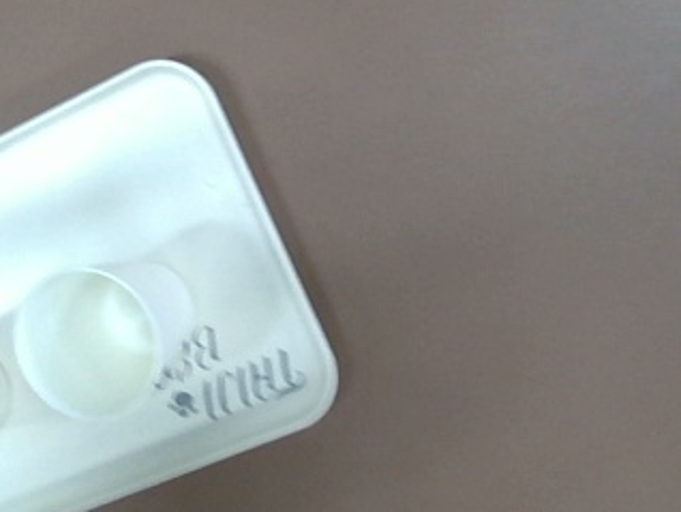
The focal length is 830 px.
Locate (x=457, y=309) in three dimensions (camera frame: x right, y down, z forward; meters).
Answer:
(0.063, 0.029, 0.450)

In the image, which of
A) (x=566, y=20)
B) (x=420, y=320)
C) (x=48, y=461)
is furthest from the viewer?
(x=48, y=461)

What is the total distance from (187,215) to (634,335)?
25.0 cm

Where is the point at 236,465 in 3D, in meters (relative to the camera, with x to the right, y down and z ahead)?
(-0.060, 0.122, 0.484)

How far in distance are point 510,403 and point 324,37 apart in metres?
0.221

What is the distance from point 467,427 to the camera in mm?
459

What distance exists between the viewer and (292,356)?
466 millimetres

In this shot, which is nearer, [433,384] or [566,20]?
[566,20]

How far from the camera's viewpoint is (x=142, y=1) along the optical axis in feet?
1.478

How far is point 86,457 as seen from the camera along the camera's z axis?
499 mm

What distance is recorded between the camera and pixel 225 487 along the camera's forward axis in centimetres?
48.7

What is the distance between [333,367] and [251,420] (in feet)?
0.197

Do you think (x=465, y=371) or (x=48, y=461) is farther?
(x=48, y=461)

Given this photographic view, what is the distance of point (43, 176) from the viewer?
1.552ft

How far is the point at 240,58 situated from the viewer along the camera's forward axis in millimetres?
447

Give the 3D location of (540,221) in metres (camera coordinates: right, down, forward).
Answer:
(0.105, -0.018, 0.436)

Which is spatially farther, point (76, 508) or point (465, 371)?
point (76, 508)

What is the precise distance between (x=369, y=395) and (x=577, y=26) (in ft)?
0.738

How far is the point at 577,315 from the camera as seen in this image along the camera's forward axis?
44.1 cm

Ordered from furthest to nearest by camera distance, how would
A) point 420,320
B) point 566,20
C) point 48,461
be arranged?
point 48,461, point 420,320, point 566,20

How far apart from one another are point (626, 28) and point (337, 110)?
153 mm

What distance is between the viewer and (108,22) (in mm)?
455

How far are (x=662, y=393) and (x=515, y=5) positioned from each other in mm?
217
